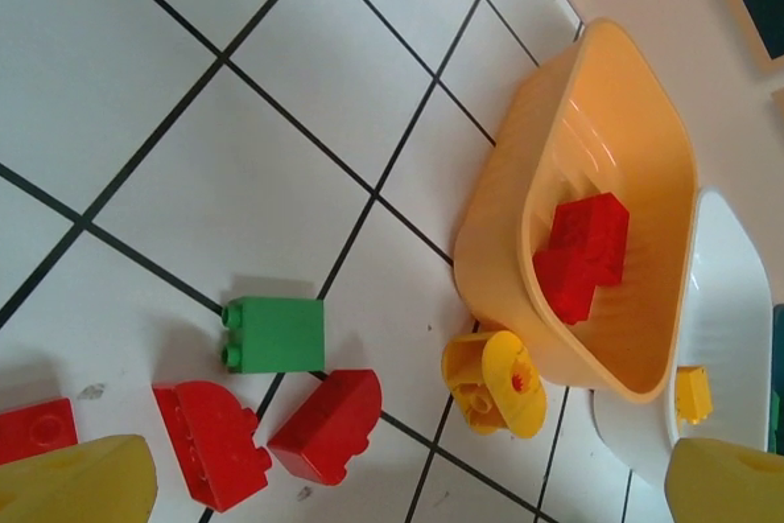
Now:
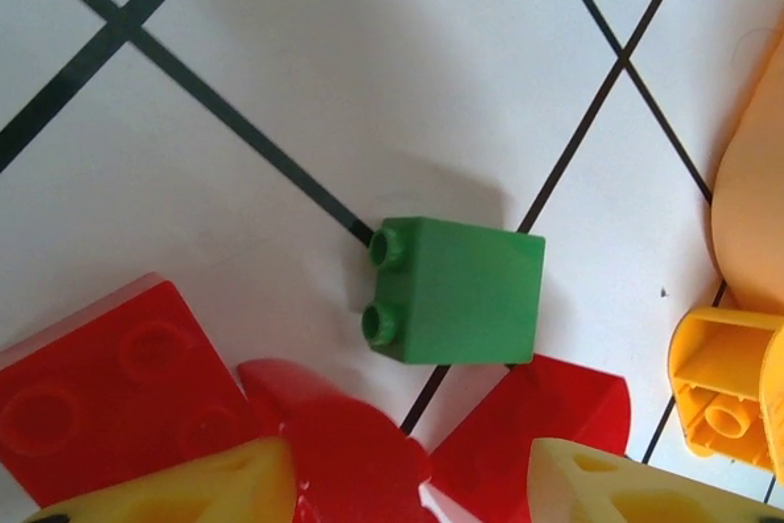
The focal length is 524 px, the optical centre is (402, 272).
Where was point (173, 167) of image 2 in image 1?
[111, 286]
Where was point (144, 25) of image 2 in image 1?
[92, 221]
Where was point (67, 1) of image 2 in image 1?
[56, 216]
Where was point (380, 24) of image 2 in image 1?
[217, 201]
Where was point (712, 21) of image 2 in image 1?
[435, 164]
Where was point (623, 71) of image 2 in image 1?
[376, 202]
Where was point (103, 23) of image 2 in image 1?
[72, 224]
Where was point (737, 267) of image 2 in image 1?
[473, 306]
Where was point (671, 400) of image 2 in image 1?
[450, 397]
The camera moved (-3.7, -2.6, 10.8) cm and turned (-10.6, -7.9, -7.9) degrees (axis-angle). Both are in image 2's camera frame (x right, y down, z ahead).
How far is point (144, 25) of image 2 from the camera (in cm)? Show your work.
Match in image 1: (92, 221)
Lens distortion: small
Without the rotation = (92, 221) rotated by (10.6, 7.9, 7.9) degrees = (188, 90)
Disparity in y = 90 - 25 = 65 px
Pixels from centre = 90 - 272 = -182 px
Depth = (focal length * move down - pixels from centre * move ahead) / disparity = (524 * (-2.6) - (-182) * 10.8) / 65 = (-1362.4 - (-1965.6)) / 65 = 603.2 / 65 = 9.3 cm
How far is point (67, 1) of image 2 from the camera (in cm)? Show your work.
Match in image 1: (56, 216)
Lens distortion: small
Without the rotation = (56, 216) rotated by (10.6, 7.9, 7.9) degrees = (156, 82)
Disparity in x = 156 - 67 = 89 px
Pixels from centre = 156 - 402 = -246 px
Depth = (focal length * move right - pixels from centre * move ahead) / disparity = (524 * (-3.7) - (-246) * 10.8) / 89 = (-1938.8 - (-2656.8)) / 89 = 718 / 89 = 8.1 cm
